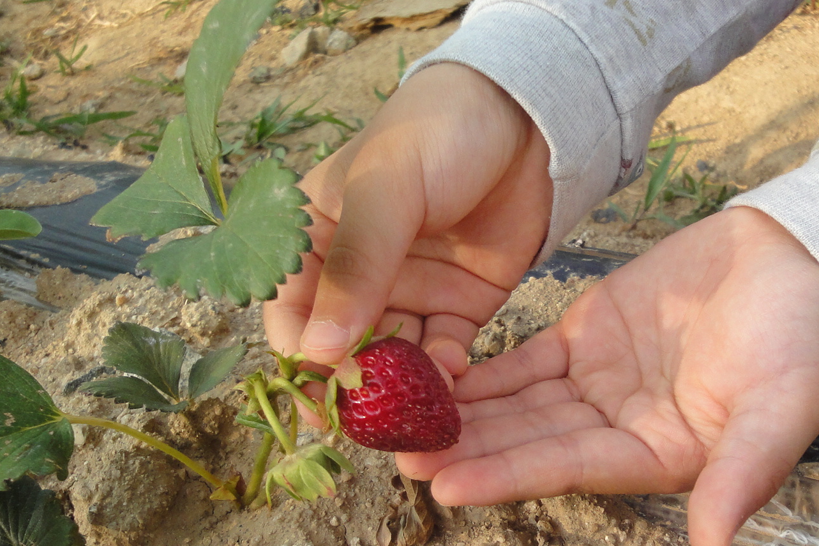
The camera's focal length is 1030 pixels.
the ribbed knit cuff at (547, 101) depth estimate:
12.0 inches
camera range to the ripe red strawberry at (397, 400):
9.4 inches
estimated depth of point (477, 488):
10.1 inches
